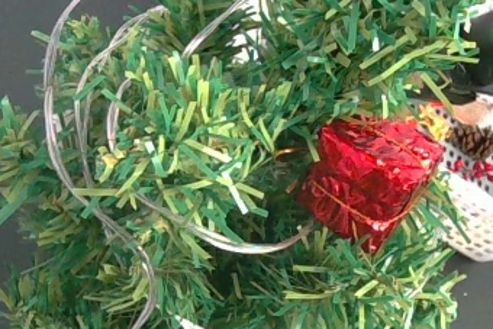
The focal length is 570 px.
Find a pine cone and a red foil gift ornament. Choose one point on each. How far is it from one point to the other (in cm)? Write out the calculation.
Pine cone: pixel (477, 142), depth ≈ 58.2 cm
Red foil gift ornament: pixel (377, 164), depth ≈ 17.2 cm
Difference across the image ≈ 16.3 cm
Depth difference = 58.2 - 17.2 = 41.0 cm
Straight-line distance = sqrt(difference across the image^2 + depth difference^2) = sqrt(16.3^2 + 41.0^2) = 44.1 cm
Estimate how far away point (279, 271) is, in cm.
18.4
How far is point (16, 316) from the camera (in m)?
0.192
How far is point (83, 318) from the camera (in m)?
0.204
